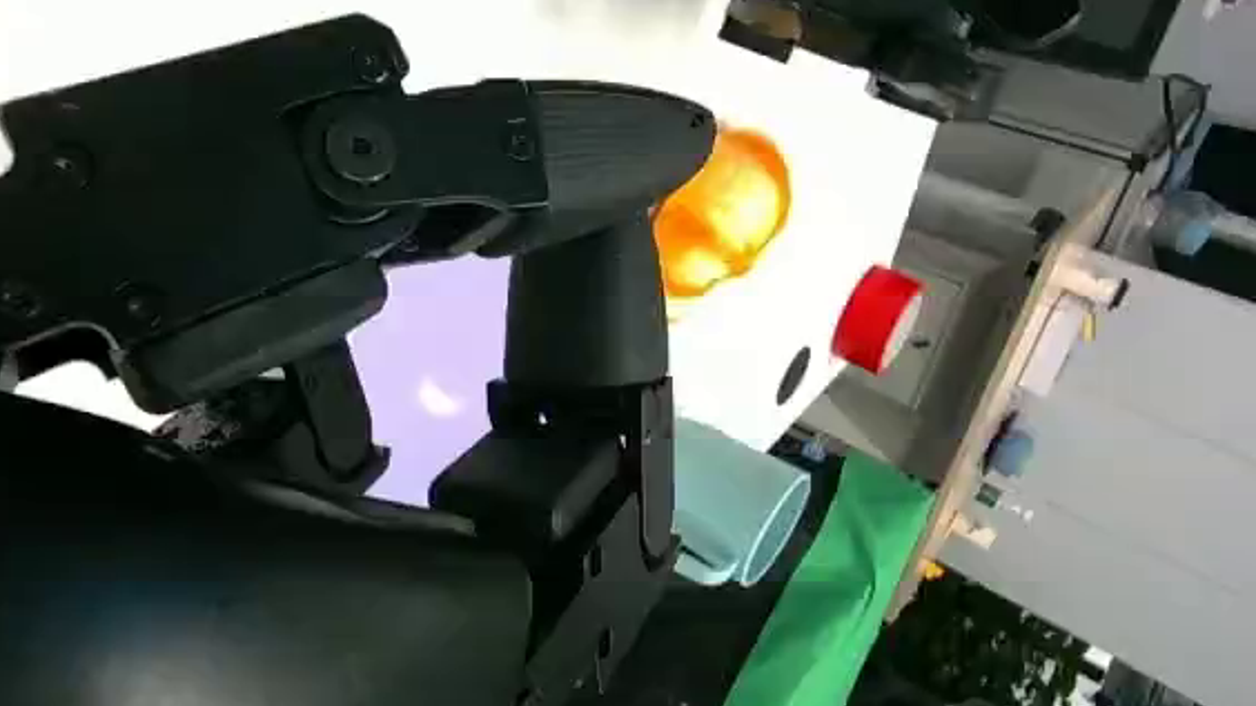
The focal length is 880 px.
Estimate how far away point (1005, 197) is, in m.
2.289
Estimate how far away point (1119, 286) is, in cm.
203.1
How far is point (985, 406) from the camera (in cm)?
205.5
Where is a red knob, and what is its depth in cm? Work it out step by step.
Location: (876, 319)
Edge pixels: (853, 365), (899, 272)
Size in pixels = sqrt((899 - 853)^2 + (365 - 272)^2) = 104 px
Real size: about 9.8 cm
Distance from the camera = focal length * real size / size in pixels = 880 * 9.8 / 104 = 82.9 cm
